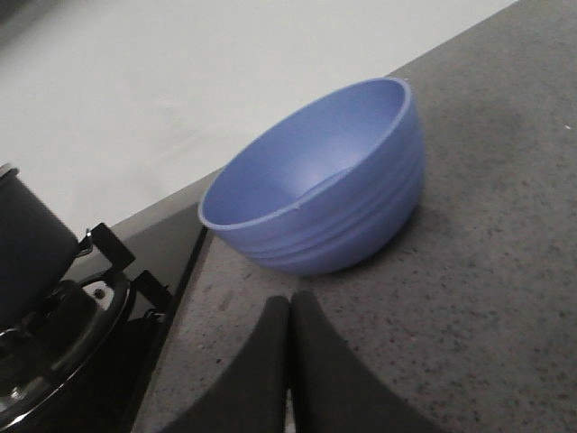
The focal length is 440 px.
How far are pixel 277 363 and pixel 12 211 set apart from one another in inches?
12.95

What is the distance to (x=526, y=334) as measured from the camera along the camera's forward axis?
0.179 meters

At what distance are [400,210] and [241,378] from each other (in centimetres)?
17.8

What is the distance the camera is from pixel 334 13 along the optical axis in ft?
1.700

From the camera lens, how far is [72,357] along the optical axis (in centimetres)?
34.9

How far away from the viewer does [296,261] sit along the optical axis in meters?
0.237

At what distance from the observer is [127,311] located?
382 millimetres

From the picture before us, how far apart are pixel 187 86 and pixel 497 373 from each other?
1.612ft

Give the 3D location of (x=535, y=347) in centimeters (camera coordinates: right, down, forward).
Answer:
(9.4, 5.5, 17.3)

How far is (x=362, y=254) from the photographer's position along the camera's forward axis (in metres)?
0.245

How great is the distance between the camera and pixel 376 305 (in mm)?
237

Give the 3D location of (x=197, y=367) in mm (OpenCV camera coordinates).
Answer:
(-59, 100, 277)

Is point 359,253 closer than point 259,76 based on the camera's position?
Yes

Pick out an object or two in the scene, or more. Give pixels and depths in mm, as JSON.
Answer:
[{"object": "light-blue bowl", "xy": [320, 193], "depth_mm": 205}]

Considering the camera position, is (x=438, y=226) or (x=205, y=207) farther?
(x=205, y=207)

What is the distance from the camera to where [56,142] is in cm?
59.7

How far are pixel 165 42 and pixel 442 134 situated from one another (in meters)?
0.359
